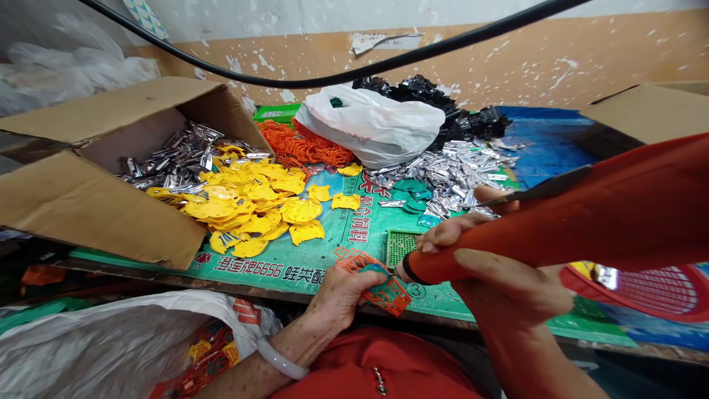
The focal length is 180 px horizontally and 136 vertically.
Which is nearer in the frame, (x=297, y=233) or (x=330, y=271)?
(x=330, y=271)

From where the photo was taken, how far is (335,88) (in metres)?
0.399

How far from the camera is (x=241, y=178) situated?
16.30 inches

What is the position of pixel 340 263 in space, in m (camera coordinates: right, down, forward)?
(-0.009, 0.119, 0.257)

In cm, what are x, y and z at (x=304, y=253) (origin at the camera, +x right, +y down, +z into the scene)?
(-8.0, 13.0, 33.5)

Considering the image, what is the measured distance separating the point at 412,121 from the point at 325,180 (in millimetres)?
272

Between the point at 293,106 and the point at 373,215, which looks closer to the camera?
the point at 373,215

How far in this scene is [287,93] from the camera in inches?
29.08

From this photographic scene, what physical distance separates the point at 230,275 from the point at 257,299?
12.7 centimetres

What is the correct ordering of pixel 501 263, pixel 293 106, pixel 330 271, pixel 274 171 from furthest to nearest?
pixel 293 106, pixel 274 171, pixel 330 271, pixel 501 263

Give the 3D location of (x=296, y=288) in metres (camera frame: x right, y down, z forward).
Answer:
(-0.080, 0.186, 0.284)

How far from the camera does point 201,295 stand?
0.907ft

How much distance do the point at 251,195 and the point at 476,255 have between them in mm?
388

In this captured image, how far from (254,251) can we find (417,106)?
1.714ft

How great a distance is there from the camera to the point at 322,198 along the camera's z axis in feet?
1.436

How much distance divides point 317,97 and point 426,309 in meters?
0.574

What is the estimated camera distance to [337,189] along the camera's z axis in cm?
46.4

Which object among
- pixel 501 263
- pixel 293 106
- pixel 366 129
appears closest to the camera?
pixel 501 263

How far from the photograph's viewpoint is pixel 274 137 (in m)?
0.496

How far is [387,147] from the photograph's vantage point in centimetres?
41.5

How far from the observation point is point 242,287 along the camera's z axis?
0.285 meters

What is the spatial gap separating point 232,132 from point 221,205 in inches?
11.49

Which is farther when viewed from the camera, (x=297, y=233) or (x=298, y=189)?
(x=298, y=189)
